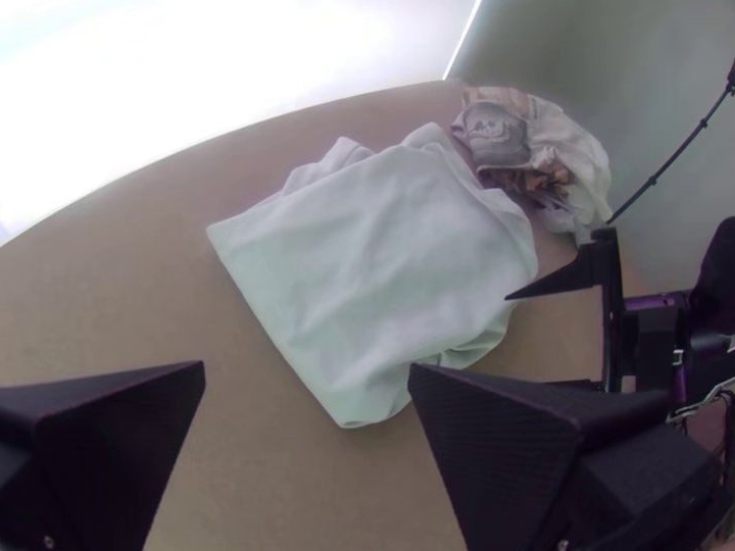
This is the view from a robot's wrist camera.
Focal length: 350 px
From the camera, how far is the spot at pixel (x=210, y=430)?
About 246 millimetres from the camera.

Need the camera-distance difference: the spot at pixel (x=580, y=372) minus the spot at pixel (x=113, y=357).
by 149 millimetres

Estimate the distance between the camera and the spot at pixel (x=272, y=371).
Somewhere near 286 millimetres.

Depth of the spot at pixel (x=350, y=151) from the viewer?
Looks like 387 millimetres.

camera to the spot at pixel (x=266, y=16) distance pls
The spot at pixel (x=266, y=16) sits about 484 millimetres away.

I'd like to know the distance between the spot at pixel (x=113, y=357) and the spot at pixel (x=210, y=430).
Straight line: 110 millimetres.

